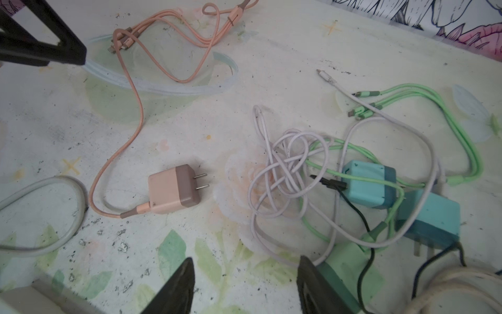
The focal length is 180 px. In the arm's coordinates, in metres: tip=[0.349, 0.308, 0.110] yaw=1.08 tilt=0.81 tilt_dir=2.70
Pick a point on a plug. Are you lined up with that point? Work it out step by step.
Plug: at (173, 190)
Going straight down, the gripper lands at: (248, 250)
Gap right in the picture ~ -0.078 m
Gap up in the picture ~ 0.056 m
Picture right, in the arm's axes = (cos(yaw), sin(yaw)) = (cos(1.08), sin(1.08)) = (0.471, 0.882)
Picture up, in the arm's axes = (-sin(yaw), cos(yaw)) = (-0.882, 0.471)
Move = gap right * picture right + gap up * picture up = -0.078 * (0.471, 0.882) + 0.056 * (-0.882, 0.471) = (-0.086, -0.042) m
Target = tip + move = (0.349, 0.308) + (-0.086, -0.042) = (0.263, 0.266) m
Distance to move = sqrt((-0.086)**2 + (-0.042)**2) = 0.096 m
Lined up (within 0.02 m)? 0.096 >= 0.02, so no
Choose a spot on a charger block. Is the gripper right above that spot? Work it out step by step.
Charger block: at (434, 229)
Going straight down, the gripper lands at: (248, 250)
Gap right in the picture ~ 0.177 m
Gap up in the picture ~ 0.019 m
Picture right, in the arm's axes = (cos(yaw), sin(yaw)) = (cos(1.08), sin(1.08)) = (0.471, 0.882)
Picture up, in the arm's axes = (-sin(yaw), cos(yaw)) = (-0.882, 0.471)
Move = gap right * picture right + gap up * picture up = 0.177 * (0.471, 0.882) + 0.019 * (-0.882, 0.471) = (0.067, 0.165) m
Target = tip + move = (0.349, 0.308) + (0.067, 0.165) = (0.416, 0.473) m
Distance to move = sqrt(0.067**2 + 0.165**2) = 0.178 m
Lined up (within 0.02 m)? 0.178 >= 0.02, so no
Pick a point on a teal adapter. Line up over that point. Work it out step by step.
Teal adapter: at (375, 195)
Going straight down, the gripper lands at: (248, 250)
Gap right in the picture ~ 0.128 m
Gap up in the picture ~ 0.048 m
Picture right, in the arm's axes = (cos(yaw), sin(yaw)) = (cos(1.08), sin(1.08)) = (0.471, 0.882)
Picture up, in the arm's axes = (-sin(yaw), cos(yaw)) = (-0.882, 0.471)
Move = gap right * picture right + gap up * picture up = 0.128 * (0.471, 0.882) + 0.048 * (-0.882, 0.471) = (0.018, 0.136) m
Target = tip + move = (0.349, 0.308) + (0.018, 0.136) = (0.367, 0.444) m
Distance to move = sqrt(0.018**2 + 0.136**2) = 0.137 m
Already lined up (within 0.02 m)? 0.137 >= 0.02, so no
